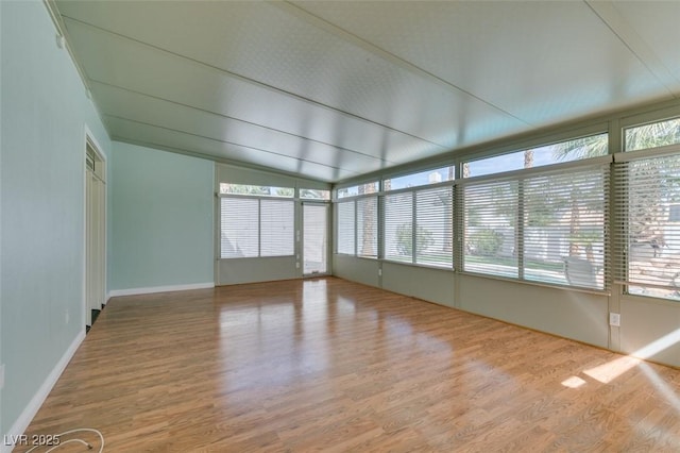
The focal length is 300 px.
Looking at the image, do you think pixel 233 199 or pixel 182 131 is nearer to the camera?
pixel 182 131

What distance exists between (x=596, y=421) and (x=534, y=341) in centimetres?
150

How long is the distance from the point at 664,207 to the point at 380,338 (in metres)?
2.97

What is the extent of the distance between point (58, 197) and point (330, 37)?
2469 mm

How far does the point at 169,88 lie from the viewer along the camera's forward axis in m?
3.30

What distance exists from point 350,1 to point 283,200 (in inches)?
223

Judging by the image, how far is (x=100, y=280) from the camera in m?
4.65

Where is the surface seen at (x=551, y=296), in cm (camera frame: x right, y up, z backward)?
(251, -82, -360)

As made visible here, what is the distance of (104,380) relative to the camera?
2.47 m

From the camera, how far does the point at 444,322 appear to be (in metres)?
4.07

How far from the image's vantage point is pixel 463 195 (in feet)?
15.3

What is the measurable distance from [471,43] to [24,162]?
2929 millimetres

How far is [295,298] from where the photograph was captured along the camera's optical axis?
547cm

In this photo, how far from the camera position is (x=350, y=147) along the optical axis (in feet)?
15.6

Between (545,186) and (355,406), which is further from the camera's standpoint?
(545,186)

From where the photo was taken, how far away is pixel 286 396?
7.37 ft

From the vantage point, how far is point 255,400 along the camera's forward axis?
218 centimetres

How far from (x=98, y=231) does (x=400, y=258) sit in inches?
197

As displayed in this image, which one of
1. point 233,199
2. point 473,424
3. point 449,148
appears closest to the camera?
point 473,424

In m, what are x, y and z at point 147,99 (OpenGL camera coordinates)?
(-2.32, 1.52, -3.66)

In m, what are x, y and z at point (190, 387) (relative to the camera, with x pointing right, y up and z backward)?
(-1.15, -1.24, -2.36)

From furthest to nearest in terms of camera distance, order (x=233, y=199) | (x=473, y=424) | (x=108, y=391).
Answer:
(x=233, y=199) → (x=108, y=391) → (x=473, y=424)
